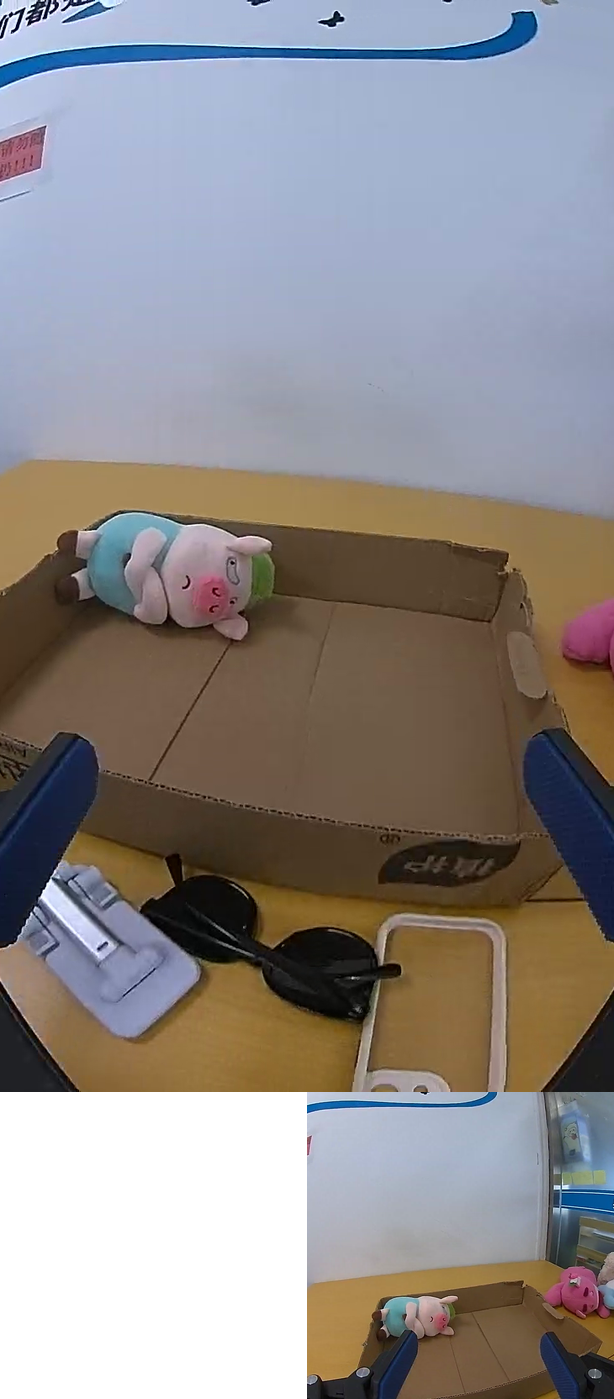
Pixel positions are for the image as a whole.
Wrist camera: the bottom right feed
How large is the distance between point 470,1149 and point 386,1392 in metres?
1.011

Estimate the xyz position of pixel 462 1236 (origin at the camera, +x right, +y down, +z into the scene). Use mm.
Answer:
(8, -43, 985)

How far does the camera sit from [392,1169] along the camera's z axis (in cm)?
84.1

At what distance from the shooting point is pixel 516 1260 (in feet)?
3.560

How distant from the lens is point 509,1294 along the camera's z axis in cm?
57.6

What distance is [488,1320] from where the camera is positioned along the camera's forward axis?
19.70 inches

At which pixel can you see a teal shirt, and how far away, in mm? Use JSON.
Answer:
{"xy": [395, 1315], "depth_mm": 400}

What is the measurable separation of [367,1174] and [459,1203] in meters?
0.478

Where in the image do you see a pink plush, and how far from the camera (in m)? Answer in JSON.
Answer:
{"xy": [576, 1296], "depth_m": 0.482}

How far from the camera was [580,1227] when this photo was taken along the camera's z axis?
2.939ft

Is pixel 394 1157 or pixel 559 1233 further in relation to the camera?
pixel 559 1233

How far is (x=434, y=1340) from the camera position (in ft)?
1.378

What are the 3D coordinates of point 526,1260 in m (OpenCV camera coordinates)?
(0.383, 0.084, 1.102)

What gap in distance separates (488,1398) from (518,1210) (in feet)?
3.134

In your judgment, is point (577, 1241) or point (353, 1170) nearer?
point (353, 1170)

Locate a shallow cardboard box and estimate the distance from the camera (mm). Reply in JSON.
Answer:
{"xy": [509, 1386], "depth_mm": 211}

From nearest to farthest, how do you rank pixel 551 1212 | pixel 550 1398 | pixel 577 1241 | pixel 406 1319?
1. pixel 550 1398
2. pixel 406 1319
3. pixel 577 1241
4. pixel 551 1212

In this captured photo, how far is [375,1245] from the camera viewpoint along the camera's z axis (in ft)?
2.922

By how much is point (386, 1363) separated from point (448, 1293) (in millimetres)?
470

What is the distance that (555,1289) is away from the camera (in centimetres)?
57.9
